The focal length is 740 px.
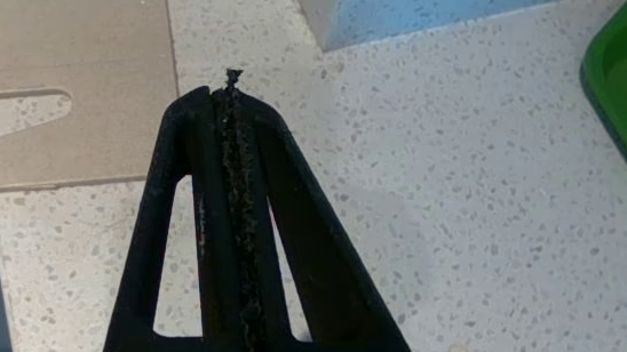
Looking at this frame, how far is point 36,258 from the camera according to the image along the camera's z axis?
289mm

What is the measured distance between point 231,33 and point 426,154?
0.350ft

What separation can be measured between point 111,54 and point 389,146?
13.5 cm

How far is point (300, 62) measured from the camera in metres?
0.356

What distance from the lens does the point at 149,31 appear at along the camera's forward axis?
34.5cm

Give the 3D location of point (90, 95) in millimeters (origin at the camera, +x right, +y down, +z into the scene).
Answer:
(-101, -37, 324)

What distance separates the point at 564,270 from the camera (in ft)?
1.101

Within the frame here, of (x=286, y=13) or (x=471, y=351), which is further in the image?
(x=286, y=13)

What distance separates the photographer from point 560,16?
0.399 m

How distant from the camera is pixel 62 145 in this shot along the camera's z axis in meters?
0.310

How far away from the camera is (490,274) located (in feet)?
1.076

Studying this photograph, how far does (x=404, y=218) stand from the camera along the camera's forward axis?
0.331 m

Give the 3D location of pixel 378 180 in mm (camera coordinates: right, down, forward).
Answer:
(26, 2, 337)

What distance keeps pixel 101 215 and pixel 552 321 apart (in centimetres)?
18.8

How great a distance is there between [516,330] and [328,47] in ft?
0.485

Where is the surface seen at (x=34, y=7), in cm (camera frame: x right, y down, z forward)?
(-13.5, -8.3, 33.8)

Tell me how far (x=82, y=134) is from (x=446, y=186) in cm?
16.2

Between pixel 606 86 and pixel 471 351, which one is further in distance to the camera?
pixel 606 86

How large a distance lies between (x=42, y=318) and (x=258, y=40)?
6.51 inches

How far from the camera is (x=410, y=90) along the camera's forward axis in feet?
1.185
